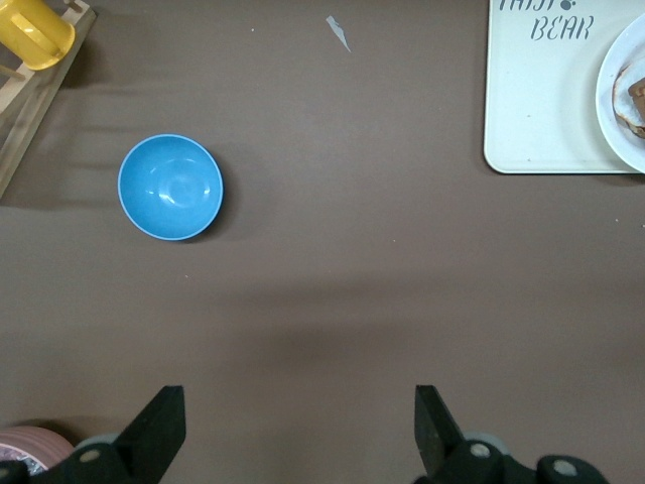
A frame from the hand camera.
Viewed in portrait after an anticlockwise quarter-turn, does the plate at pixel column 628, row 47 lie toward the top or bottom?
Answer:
top
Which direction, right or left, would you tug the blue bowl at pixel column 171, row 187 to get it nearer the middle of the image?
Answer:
right
